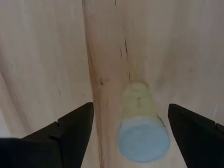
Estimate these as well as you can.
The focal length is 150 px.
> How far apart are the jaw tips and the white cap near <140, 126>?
1.6 in
